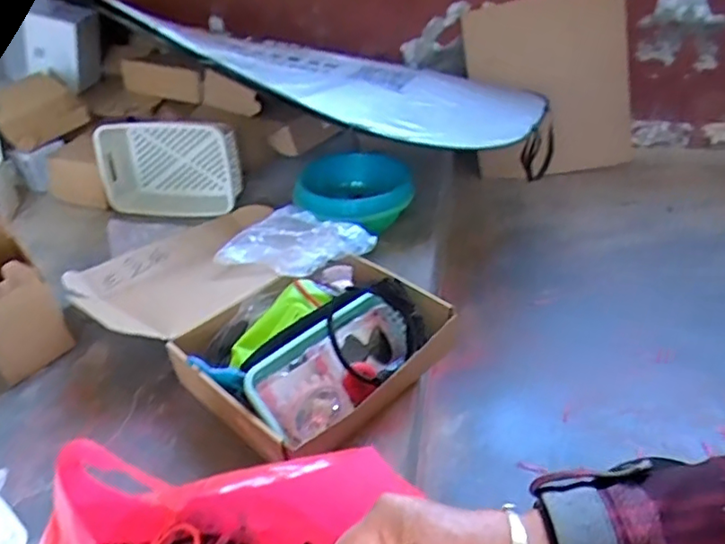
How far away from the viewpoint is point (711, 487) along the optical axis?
314 millimetres

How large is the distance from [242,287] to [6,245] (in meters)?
0.40

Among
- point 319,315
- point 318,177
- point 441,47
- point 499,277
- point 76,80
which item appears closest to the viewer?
point 319,315

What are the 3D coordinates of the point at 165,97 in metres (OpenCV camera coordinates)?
(-0.550, -0.488, 1.646)

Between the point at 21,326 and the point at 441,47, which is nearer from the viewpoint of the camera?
the point at 21,326

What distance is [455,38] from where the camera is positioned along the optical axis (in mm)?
1996

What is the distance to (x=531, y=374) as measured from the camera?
1.13 m

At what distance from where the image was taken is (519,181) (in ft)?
6.03

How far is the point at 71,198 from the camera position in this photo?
1.43 m

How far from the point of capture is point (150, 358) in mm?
955

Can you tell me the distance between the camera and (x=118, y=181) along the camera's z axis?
4.500ft

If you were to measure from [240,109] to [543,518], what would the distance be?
1409mm

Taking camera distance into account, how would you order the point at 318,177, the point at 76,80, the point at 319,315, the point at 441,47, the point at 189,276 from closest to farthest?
1. the point at 319,315
2. the point at 189,276
3. the point at 318,177
4. the point at 76,80
5. the point at 441,47

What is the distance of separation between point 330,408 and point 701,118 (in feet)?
5.24

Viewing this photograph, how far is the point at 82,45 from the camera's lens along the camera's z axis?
1.65 meters

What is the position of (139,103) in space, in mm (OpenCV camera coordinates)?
(-628, -474, 1659)

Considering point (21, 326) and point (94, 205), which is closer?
point (21, 326)

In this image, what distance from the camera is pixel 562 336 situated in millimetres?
1208

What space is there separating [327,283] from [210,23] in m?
1.49

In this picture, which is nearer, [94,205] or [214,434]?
[214,434]

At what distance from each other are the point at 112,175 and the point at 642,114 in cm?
154.8

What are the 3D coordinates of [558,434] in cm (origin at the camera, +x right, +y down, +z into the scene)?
(33.6, 27.8, 100.9)

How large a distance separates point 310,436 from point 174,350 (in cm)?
25.9
